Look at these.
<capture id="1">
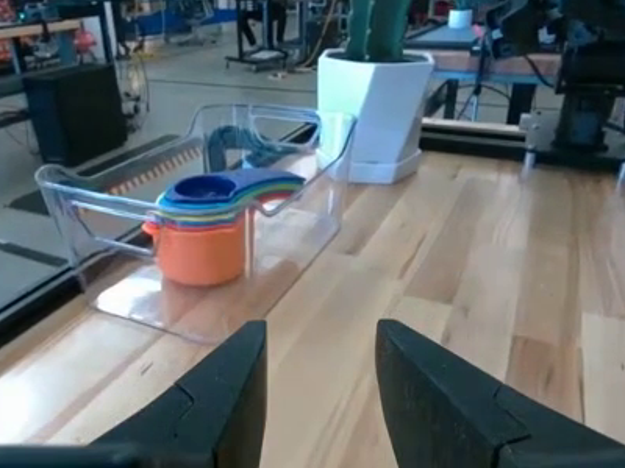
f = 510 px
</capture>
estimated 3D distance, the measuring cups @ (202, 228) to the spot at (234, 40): 557.4 centimeters
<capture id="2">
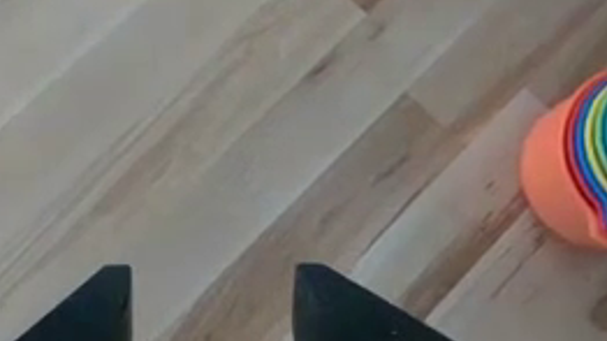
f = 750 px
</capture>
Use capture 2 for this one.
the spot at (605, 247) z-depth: 39.0 centimeters
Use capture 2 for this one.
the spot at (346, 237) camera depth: 40.1 centimeters
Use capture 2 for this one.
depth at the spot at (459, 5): 44.7 centimeters
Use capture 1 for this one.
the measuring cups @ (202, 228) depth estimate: 37.5 centimeters
